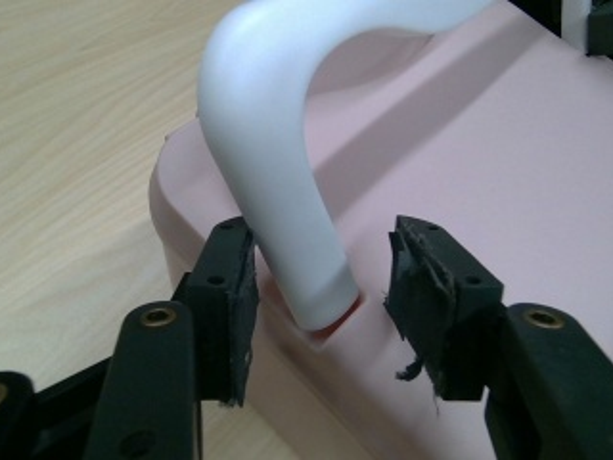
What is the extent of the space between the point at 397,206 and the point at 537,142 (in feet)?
0.264

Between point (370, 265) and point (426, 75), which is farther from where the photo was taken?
point (426, 75)

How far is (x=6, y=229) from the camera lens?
253 mm

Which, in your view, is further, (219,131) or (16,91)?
(16,91)

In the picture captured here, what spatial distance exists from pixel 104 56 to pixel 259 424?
0.314m

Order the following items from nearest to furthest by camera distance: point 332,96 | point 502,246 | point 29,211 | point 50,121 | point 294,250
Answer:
1. point 294,250
2. point 502,246
3. point 332,96
4. point 29,211
5. point 50,121

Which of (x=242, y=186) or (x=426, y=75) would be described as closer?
(x=242, y=186)

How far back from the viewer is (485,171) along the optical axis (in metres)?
0.143

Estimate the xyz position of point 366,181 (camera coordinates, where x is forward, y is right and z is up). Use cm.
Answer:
(12.5, 1.8, 1.5)

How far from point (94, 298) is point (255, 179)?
211mm

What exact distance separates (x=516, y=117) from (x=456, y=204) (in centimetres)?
6.6

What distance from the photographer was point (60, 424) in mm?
62

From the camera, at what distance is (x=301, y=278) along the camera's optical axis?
0.289 feet

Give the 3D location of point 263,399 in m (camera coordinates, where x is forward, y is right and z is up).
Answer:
(0.195, -0.020, -0.080)

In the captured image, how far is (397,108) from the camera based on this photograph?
0.151 metres

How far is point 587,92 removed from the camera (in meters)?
0.184

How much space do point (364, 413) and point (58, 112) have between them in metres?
0.320

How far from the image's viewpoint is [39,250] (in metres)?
0.252

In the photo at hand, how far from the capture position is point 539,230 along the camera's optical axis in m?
0.128

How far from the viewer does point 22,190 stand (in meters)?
0.268

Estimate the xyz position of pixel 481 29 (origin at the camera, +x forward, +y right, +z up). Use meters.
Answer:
(0.186, 0.078, 0.089)

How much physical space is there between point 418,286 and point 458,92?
0.365 feet

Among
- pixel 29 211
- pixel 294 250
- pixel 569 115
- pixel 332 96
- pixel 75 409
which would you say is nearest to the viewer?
pixel 75 409
